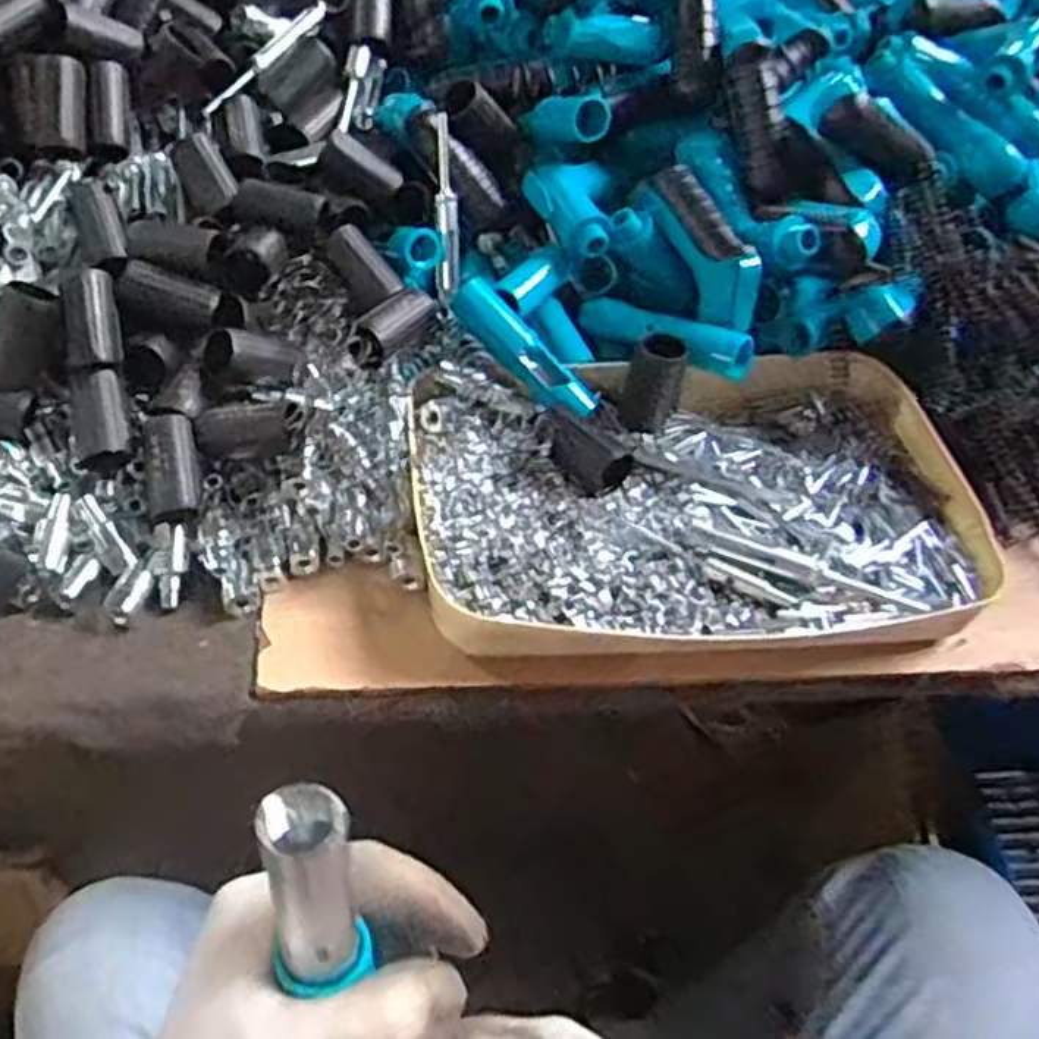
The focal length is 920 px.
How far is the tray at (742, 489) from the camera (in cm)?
58.4
